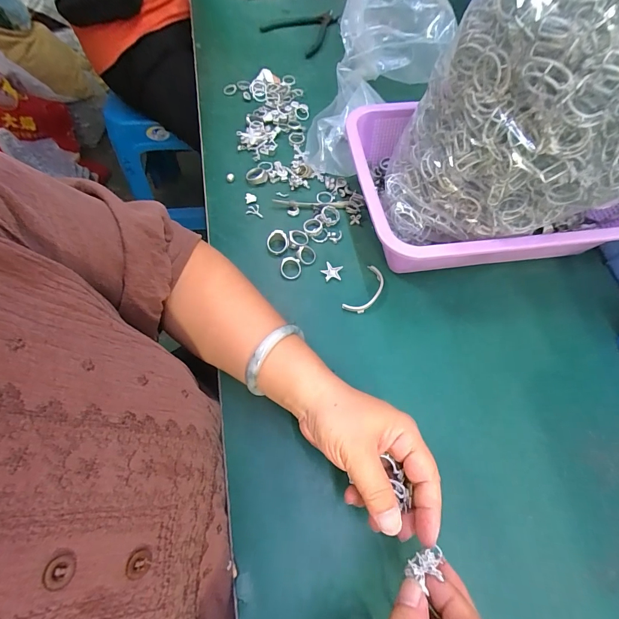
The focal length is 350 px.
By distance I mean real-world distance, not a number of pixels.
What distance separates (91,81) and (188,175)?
1.530 ft

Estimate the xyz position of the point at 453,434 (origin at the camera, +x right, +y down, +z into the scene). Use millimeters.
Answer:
(134, 117, 325)

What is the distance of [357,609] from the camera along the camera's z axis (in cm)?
26.2

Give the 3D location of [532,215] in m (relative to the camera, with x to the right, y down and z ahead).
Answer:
(0.205, -0.086, 0.320)

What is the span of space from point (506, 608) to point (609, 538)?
4.46 inches

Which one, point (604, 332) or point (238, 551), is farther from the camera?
point (604, 332)

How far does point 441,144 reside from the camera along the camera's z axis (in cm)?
30.8

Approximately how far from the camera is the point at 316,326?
37.0 cm

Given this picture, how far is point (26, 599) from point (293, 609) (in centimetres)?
18.7

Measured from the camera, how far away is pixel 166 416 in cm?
21.9

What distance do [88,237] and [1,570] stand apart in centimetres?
17.7

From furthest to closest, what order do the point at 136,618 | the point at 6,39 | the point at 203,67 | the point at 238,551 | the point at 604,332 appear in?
1. the point at 6,39
2. the point at 203,67
3. the point at 604,332
4. the point at 238,551
5. the point at 136,618

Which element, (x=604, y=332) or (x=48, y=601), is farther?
(x=604, y=332)

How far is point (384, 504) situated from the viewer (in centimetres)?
22.4

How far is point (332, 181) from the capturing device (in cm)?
45.8

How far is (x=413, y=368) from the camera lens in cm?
34.9

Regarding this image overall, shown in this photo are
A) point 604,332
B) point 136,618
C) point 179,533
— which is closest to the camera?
point 136,618

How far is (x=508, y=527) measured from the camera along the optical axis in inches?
11.48

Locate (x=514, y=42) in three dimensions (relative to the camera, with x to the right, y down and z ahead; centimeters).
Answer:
(12.7, -16.5, 21.6)

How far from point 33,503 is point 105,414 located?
0.151 feet

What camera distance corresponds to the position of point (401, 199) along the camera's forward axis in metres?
0.362

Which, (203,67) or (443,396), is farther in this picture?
(203,67)

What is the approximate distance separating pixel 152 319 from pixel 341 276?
20.5 centimetres
